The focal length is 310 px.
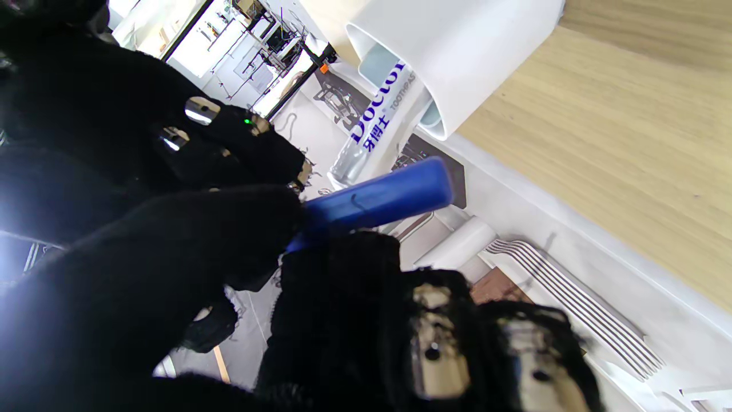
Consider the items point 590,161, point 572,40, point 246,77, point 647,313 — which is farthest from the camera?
point 246,77

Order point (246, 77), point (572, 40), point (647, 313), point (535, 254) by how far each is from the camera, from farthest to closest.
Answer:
point (246, 77) → point (535, 254) → point (647, 313) → point (572, 40)

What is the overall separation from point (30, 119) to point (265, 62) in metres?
5.001

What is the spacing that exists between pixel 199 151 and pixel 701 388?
0.545m

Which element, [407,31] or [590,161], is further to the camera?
[590,161]

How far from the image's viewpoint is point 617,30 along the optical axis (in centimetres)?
18.6

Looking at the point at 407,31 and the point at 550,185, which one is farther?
the point at 550,185

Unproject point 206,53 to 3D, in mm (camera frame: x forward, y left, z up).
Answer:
(4444, 2177, 2354)

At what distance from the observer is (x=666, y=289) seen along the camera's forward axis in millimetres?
373

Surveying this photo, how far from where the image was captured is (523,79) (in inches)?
11.90

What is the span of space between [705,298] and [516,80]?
1.044 ft

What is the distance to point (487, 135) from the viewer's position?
481 mm

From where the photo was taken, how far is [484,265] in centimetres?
53.8

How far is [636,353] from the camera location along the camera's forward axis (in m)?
0.375

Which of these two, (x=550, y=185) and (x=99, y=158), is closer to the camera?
(x=99, y=158)

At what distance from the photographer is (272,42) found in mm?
4296

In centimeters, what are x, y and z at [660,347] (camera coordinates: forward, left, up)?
(36.7, -36.2, -15.5)

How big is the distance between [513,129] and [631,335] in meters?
0.297

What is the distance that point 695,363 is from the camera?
34.8cm

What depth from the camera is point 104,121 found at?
0.128 metres

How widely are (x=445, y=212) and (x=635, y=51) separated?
1.461 ft

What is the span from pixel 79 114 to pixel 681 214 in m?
0.419

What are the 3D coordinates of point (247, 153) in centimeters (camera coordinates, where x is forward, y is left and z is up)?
(13.9, 4.9, 2.9)
